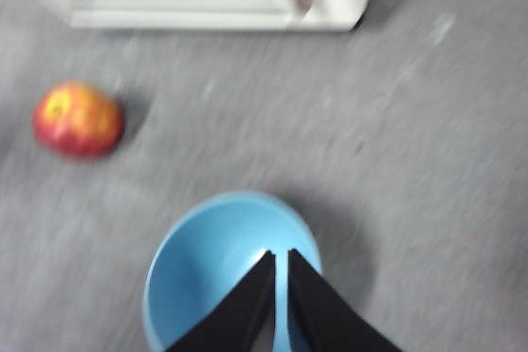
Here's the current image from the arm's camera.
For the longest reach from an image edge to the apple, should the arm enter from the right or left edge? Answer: right
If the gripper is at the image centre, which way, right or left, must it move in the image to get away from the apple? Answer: right
